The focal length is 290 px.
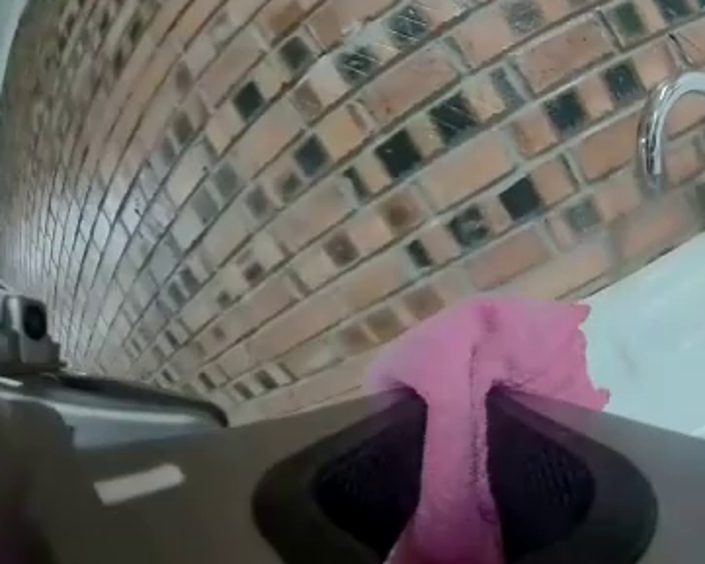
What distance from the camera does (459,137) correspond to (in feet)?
0.93

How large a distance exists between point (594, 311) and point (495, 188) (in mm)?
205

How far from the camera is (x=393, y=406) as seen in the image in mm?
92

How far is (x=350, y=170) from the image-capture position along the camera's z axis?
1.155 ft

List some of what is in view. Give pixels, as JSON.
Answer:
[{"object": "cloth", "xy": [469, 428]}]

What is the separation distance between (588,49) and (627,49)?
0.05 m

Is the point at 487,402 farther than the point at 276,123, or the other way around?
the point at 276,123

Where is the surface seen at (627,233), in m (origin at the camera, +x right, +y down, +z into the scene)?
(0.321, -0.053, 0.244)

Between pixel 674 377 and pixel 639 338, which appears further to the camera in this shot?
pixel 639 338

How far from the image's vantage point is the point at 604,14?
15.6 cm

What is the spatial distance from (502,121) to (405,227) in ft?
0.56

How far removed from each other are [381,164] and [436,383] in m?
0.29

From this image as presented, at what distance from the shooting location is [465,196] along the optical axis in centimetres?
31.0

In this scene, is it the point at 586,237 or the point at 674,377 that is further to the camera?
the point at 586,237

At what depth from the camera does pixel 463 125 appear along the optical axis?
0.909ft

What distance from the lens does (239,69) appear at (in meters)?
0.35

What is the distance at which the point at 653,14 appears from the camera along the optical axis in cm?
12.6

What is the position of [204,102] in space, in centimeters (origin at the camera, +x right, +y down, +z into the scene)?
(-23.1, -24.5, 39.3)
